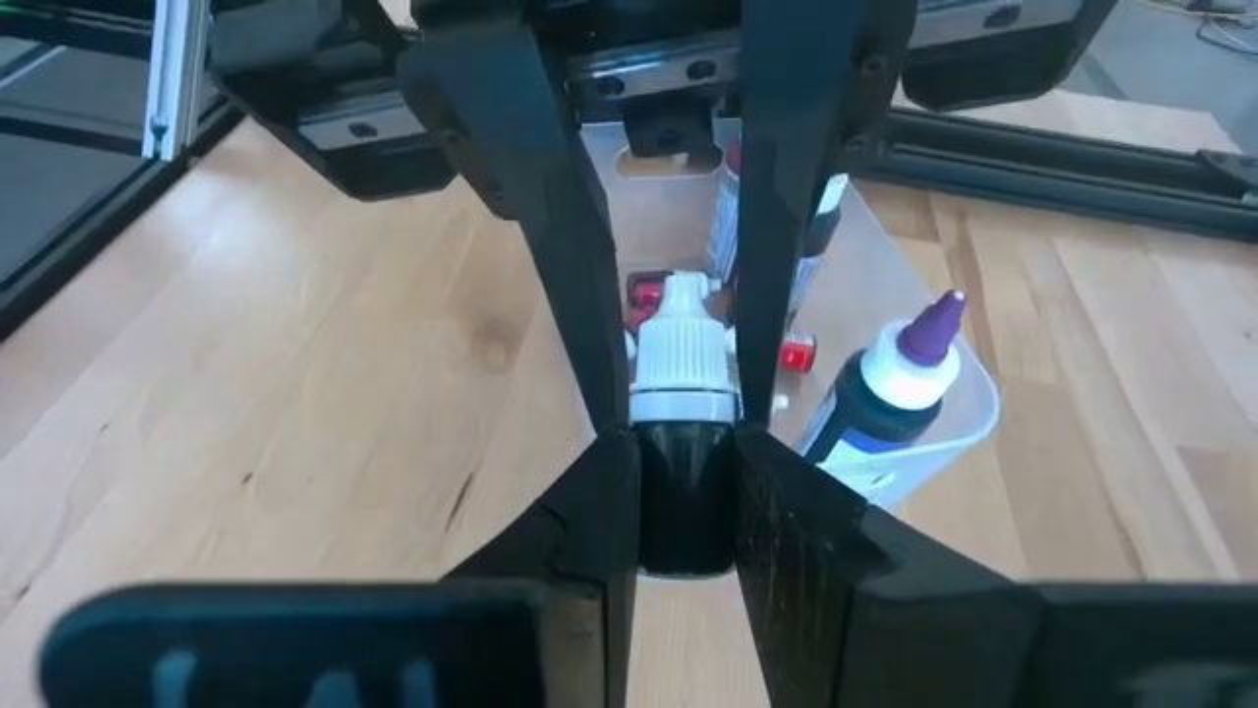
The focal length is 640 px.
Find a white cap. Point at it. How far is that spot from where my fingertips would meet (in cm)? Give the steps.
Where the fingertips would meet: pixel (690, 463), depth ≈ 10.9 cm
White cap: pixel (683, 384), depth ≈ 10.0 cm
Ahead = object depth − fingertip depth = 10.0 − 10.9 = -0.9 cm
Right of the fingertips ≈ -0.2 cm
Down from the fingertips ≈ -1.4 cm
Total distance = √(ahead² + right² + down²) = √((-0.9)² + (-0.2)² + (-1.4)²) = 1.7 cm
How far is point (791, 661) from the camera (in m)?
0.075
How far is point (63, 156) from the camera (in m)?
0.381
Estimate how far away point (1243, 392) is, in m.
0.341
